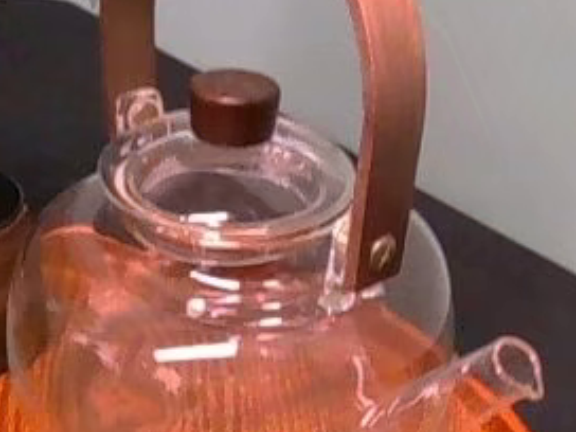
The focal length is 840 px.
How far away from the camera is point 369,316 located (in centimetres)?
23.2

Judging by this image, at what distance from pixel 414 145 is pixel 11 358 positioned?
14.8 cm

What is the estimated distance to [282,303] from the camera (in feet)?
0.76

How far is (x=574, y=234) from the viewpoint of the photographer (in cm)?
42.0

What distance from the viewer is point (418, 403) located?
0.22 m

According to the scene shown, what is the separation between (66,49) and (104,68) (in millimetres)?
412

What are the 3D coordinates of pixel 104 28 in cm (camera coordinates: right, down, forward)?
(-6.2, -6.4, 28.9)

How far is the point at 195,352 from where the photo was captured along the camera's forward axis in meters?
0.23

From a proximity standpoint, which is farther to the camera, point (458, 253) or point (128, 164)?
point (458, 253)

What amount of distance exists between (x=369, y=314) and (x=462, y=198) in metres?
0.26

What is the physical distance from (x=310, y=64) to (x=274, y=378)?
1.189 ft

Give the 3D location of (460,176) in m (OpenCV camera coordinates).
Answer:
(0.098, -0.022, 0.473)

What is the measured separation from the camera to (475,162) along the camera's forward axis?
462 mm

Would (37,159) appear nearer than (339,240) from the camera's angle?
No

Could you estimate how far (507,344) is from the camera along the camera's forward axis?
204 mm

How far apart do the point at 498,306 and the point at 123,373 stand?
20.6cm

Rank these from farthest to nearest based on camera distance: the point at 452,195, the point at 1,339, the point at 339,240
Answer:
the point at 452,195
the point at 1,339
the point at 339,240

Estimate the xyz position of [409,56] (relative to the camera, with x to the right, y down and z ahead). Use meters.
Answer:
(0.030, -0.038, 0.202)

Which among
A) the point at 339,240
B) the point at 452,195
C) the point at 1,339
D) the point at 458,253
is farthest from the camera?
the point at 452,195

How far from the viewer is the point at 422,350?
0.24m

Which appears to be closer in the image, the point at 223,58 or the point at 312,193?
the point at 312,193

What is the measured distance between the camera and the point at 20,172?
0.48 metres

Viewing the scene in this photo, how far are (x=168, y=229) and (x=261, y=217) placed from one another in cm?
2.7
